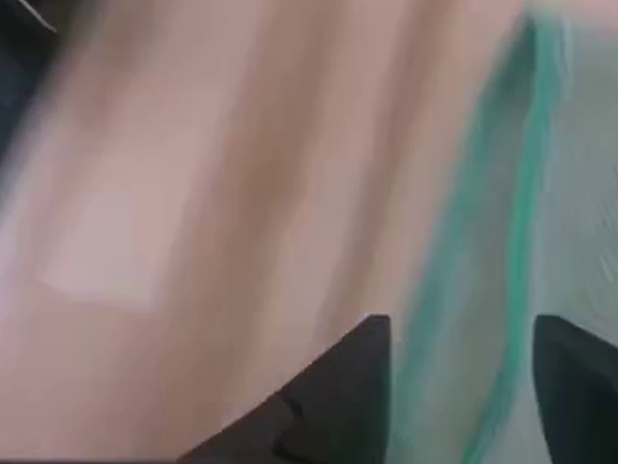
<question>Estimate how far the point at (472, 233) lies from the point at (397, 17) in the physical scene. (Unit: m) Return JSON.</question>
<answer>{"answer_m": 0.072}</answer>
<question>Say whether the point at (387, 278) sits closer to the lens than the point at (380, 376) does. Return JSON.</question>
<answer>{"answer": false}</answer>
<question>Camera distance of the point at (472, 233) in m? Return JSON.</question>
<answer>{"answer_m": 0.154}</answer>
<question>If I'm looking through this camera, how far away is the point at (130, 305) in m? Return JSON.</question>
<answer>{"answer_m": 0.165}</answer>
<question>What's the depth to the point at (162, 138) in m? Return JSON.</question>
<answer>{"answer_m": 0.181}</answer>
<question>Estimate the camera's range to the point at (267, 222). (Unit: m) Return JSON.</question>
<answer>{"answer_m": 0.166}</answer>
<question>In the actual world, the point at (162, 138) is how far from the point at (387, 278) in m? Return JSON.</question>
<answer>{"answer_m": 0.077}</answer>
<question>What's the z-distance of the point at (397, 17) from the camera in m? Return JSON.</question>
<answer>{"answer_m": 0.182}</answer>
